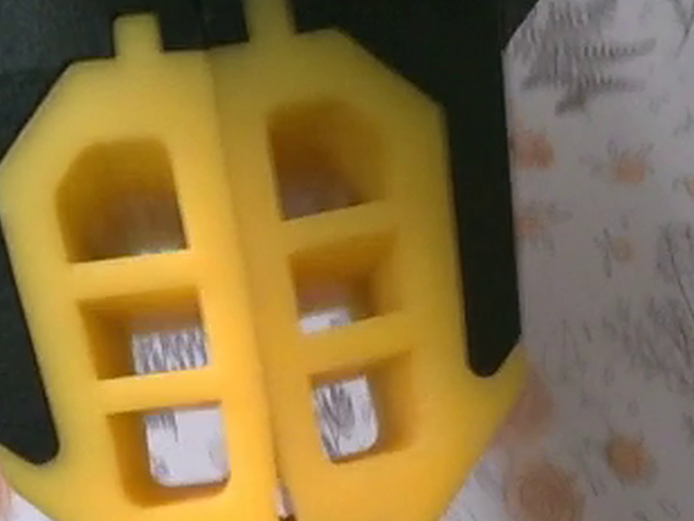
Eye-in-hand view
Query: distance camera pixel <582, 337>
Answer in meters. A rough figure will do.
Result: around 0.35 m
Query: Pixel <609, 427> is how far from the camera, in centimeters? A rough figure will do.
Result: around 33 cm
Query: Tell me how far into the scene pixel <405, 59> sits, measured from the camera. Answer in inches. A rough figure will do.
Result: around 3 in
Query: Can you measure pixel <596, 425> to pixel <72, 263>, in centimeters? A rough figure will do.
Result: around 28 cm
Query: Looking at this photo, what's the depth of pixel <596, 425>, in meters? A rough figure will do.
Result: around 0.33 m
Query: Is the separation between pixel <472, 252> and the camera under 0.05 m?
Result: no
